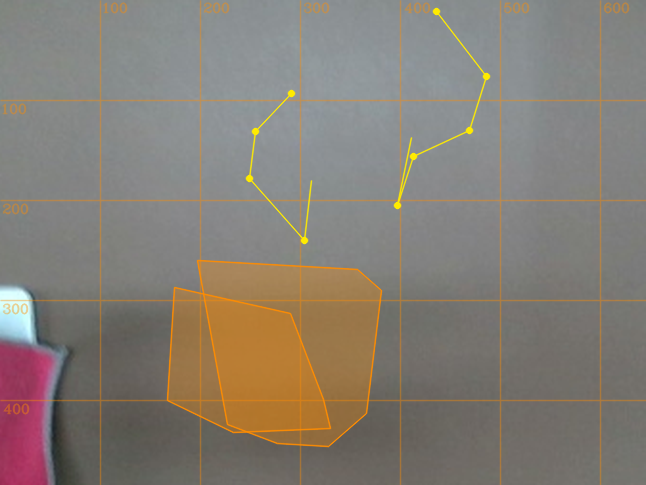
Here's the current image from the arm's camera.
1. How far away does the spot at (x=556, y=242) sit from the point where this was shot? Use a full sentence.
The spot at (x=556, y=242) appears at a camera distance of 56.9 cm.
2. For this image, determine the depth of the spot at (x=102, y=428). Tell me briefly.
The depth at the spot at (x=102, y=428) is 56.9 cm.
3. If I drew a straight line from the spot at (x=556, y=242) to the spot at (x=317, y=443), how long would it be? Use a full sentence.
Measured point to point, the spot at (x=556, y=242) and the spot at (x=317, y=443) are 24.3 cm apart.
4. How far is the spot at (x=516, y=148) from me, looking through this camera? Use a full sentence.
The spot at (x=516, y=148) lies at roughly 56.2 cm from the camera.
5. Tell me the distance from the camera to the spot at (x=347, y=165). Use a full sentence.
Relative to the camera, the spot at (x=347, y=165) sits at a depth of 55.8 cm.
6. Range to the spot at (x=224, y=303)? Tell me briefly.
The spot at (x=224, y=303) sits 56.3 cm from the camera.
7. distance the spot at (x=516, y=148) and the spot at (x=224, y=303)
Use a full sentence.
The real-world distance between the spot at (x=516, y=148) and the spot at (x=224, y=303) is approximately 24.9 cm.
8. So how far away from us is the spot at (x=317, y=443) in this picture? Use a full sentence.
From where the picture was taken, the spot at (x=317, y=443) is about 57.6 cm away.
